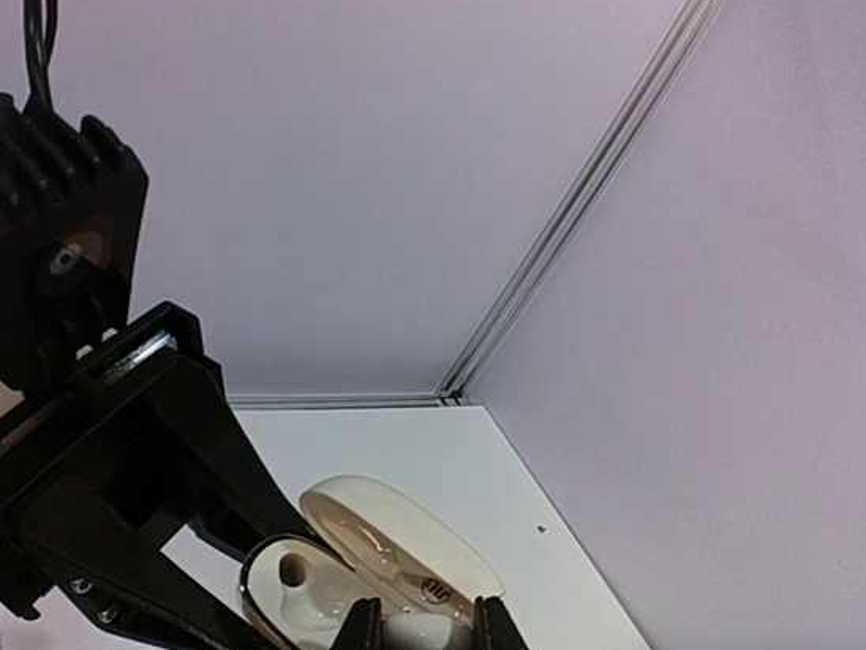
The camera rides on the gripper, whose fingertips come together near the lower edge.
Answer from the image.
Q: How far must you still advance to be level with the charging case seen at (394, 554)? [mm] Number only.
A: 16
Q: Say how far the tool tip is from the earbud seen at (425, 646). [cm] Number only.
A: 1.4
